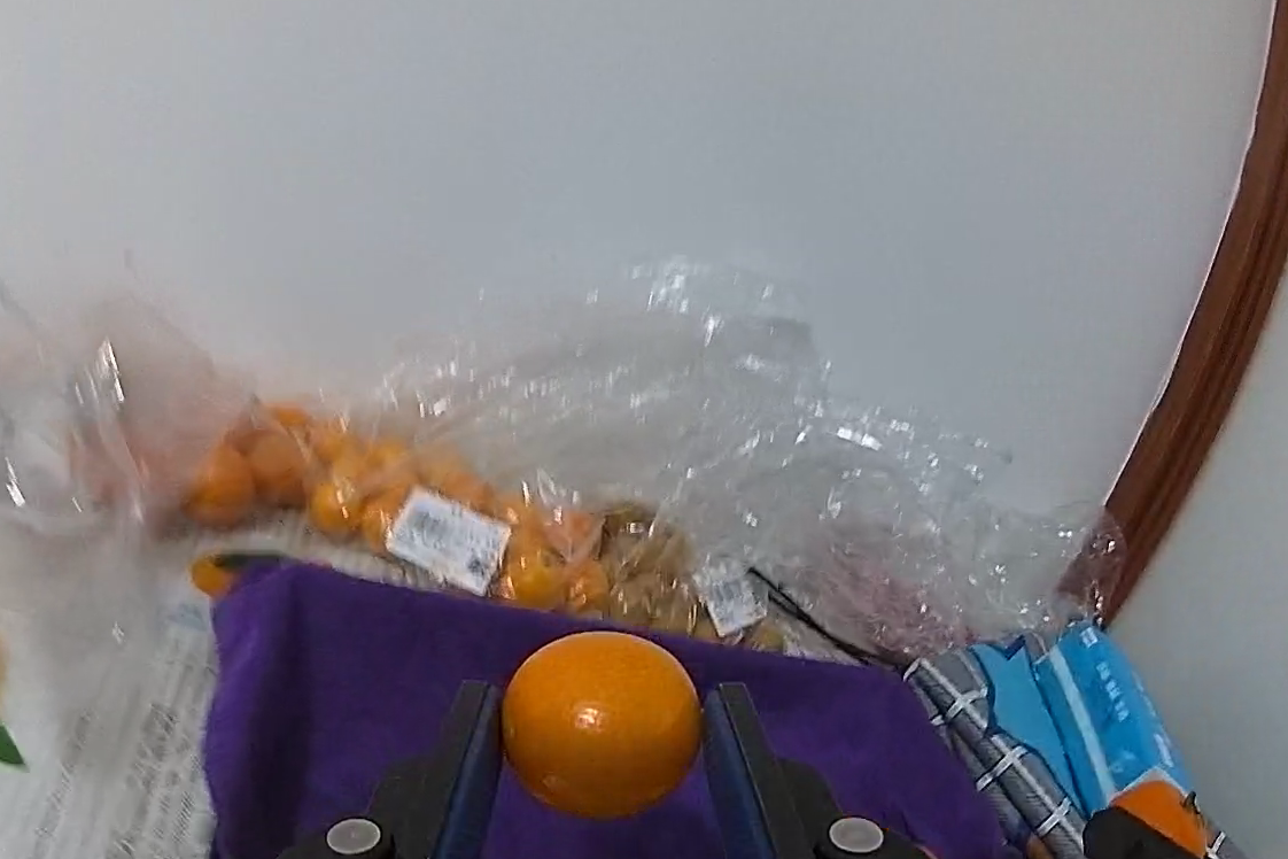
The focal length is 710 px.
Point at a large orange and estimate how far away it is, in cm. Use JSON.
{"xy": [603, 718], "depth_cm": 10.7}
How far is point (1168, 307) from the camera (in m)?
0.497
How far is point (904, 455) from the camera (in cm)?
41.4
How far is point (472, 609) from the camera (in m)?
0.296
